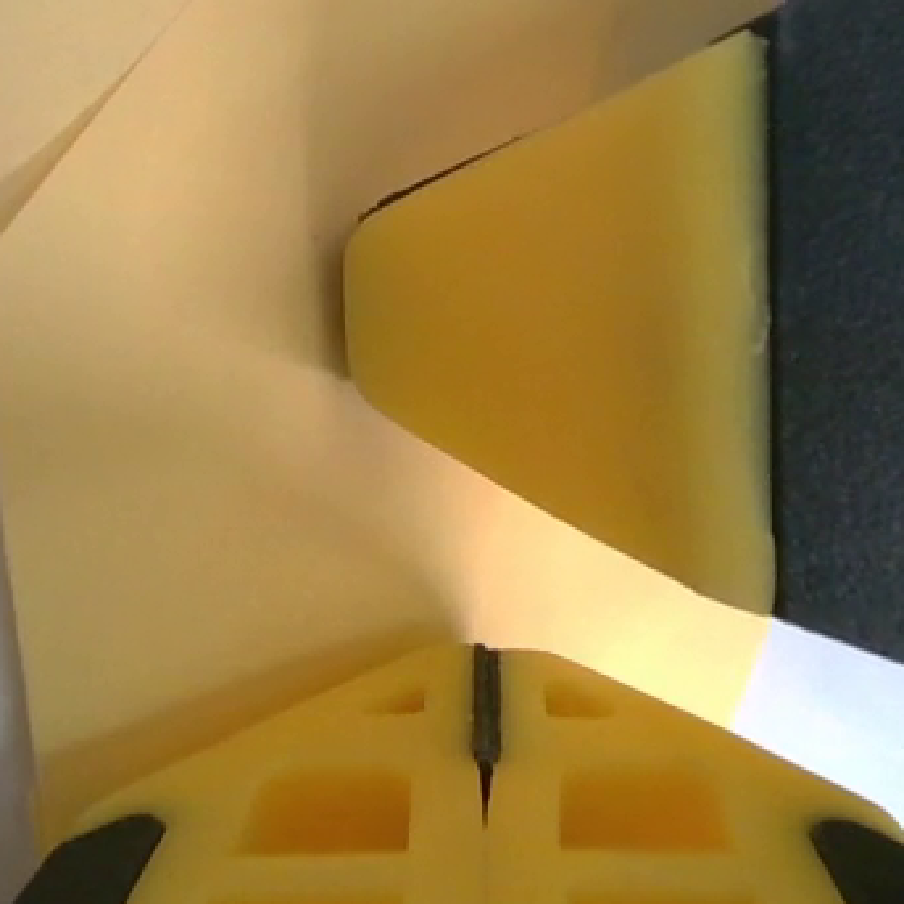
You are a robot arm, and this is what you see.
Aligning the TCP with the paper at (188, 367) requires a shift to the left.
